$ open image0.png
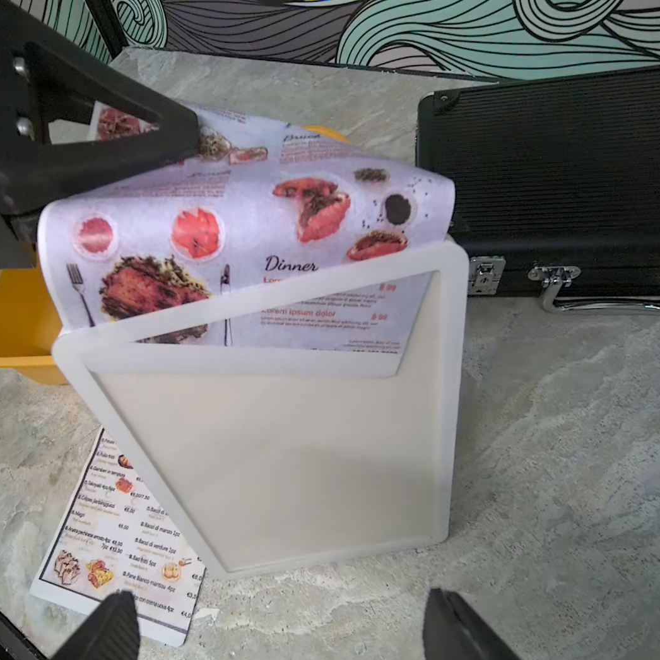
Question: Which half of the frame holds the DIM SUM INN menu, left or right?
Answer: left

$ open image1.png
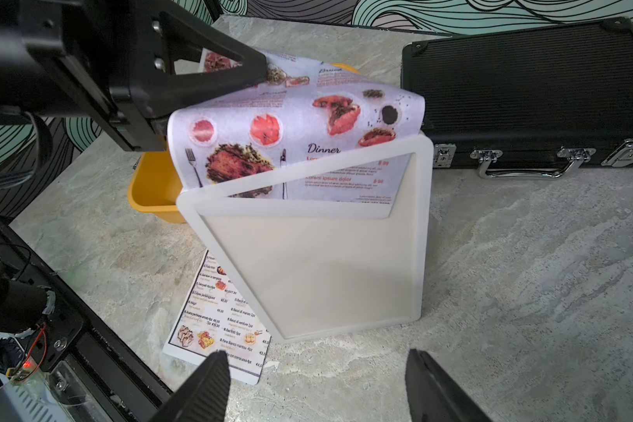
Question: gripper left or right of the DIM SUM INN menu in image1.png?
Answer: right

